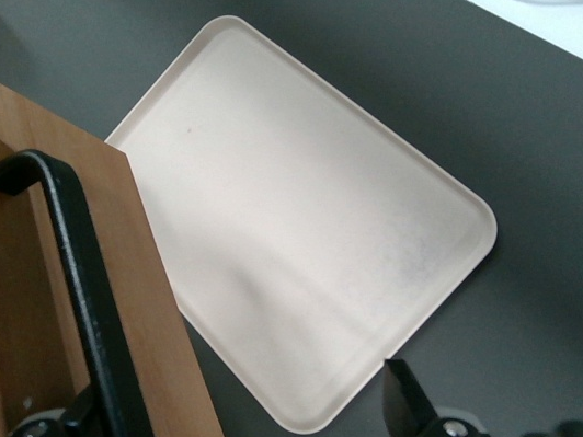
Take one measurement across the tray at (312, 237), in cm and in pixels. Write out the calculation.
Real size ≈ 37.7 cm
Edges: (146, 95), (408, 337)
Apparent size = √((408 - 146)² + (337 - 95)²) = 357 px
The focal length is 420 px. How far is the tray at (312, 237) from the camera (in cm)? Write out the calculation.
Distance = focal length × real size / apparent size = 420 × 37.7 / 357 = 44.4 cm
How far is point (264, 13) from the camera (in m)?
0.465
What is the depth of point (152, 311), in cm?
20.6
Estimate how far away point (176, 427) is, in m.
0.181
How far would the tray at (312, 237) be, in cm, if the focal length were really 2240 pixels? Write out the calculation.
Distance = focal length × real size / apparent size = 2240 × 37.7 / 357 = 236.5 cm
